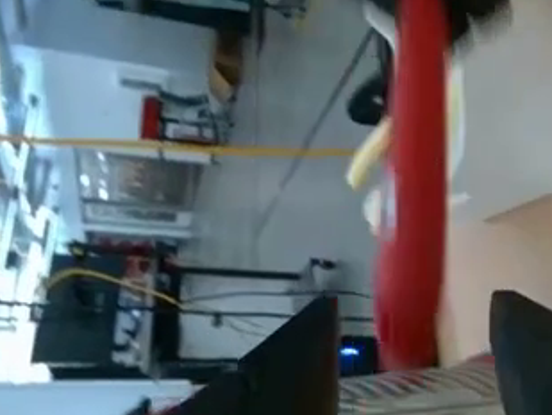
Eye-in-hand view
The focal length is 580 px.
- what is distance of the spot at 117,220 to the camera
Answer in m.
- ~4.42 m
- Please report the distance between the lens and the spot at 2,399. Answer in m.
- ~3.05 m
- how much deeper in the frame is the spot at 9,4 than the spot at 543,405
Answer in m.
- ~4.22 m
- In three-dimensional space, how far apart are the spot at 543,405 and the spot at 431,52, in m?
- ~0.07 m
